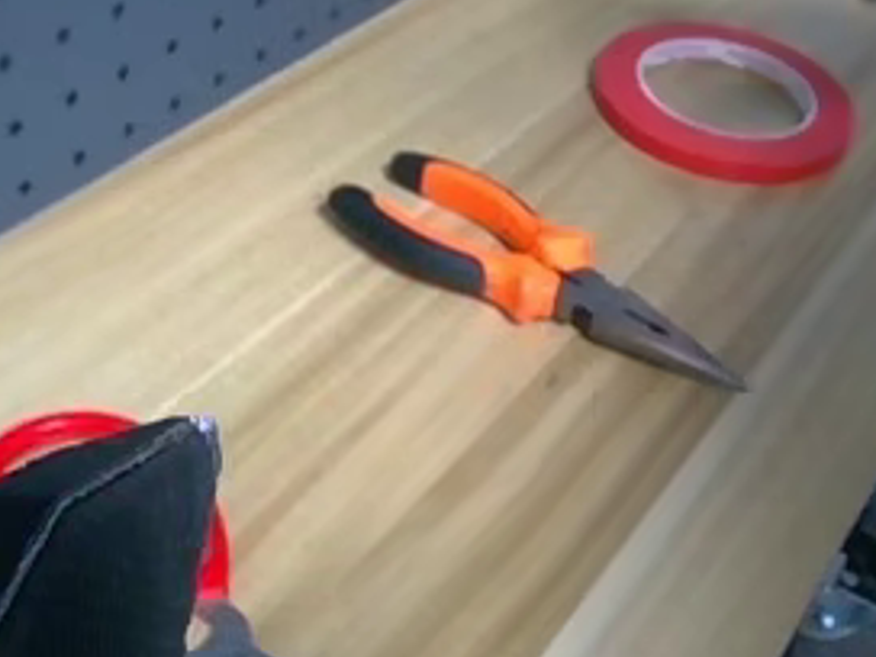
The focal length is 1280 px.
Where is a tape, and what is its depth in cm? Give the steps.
Pixel: (813, 146)
Edges: (594, 77), (850, 128)
Span in the image = √((850 − 594)² + (128 − 77)²) = 261 px
Real span ≈ 11.1 cm
Distance = focal length × real span ÷ span in the image = 1280 × 11.1 ÷ 261 = 54.4 cm
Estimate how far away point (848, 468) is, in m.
0.403
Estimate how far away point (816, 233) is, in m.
0.492
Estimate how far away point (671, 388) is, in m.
0.417
